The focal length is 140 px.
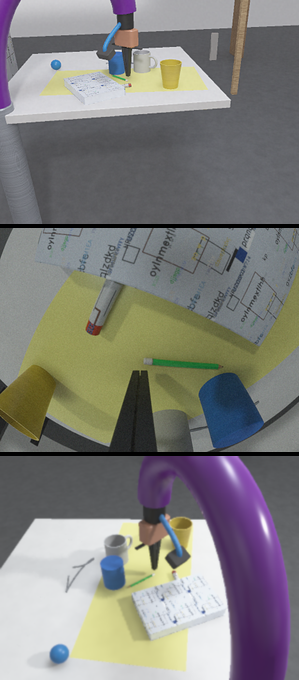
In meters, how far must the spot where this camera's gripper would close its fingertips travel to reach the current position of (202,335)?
0.070

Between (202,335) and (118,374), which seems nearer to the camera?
(202,335)

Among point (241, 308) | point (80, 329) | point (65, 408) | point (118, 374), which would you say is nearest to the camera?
point (241, 308)

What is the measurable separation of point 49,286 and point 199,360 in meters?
0.175

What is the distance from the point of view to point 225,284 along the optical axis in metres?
0.080

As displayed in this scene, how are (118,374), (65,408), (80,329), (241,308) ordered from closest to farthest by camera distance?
(241,308) → (80,329) → (118,374) → (65,408)

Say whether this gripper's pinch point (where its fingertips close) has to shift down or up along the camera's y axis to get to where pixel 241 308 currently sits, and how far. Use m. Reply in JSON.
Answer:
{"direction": "up", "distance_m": 0.055}

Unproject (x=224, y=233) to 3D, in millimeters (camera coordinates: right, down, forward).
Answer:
(48, -69, 62)

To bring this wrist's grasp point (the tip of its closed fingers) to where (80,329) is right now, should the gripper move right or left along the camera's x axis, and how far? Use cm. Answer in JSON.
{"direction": "left", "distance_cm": 6.0}

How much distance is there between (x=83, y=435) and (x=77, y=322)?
0.323m

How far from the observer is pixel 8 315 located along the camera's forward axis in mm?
113

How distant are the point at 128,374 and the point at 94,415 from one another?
12.9 centimetres

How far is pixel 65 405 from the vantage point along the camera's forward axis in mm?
197

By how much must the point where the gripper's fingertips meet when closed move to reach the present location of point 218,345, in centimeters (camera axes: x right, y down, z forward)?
(8.1, -2.6, 1.1)

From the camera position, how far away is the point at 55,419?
237 millimetres

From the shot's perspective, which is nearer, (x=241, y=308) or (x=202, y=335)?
(x=241, y=308)

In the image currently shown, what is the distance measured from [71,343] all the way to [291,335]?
0.972 feet

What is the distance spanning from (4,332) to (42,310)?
4.16 inches

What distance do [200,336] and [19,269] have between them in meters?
0.207

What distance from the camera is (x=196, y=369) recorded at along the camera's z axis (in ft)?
0.498

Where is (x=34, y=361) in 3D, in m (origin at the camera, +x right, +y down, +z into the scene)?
(-0.162, 0.030, 0.148)

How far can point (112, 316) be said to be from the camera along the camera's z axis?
0.394 ft

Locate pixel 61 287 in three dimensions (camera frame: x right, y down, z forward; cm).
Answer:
(-8.1, -4.9, 10.4)

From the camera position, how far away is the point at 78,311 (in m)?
0.117

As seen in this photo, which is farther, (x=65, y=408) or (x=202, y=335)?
(x=65, y=408)

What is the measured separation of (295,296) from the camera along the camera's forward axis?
0.333 ft

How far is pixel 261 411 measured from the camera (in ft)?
0.782
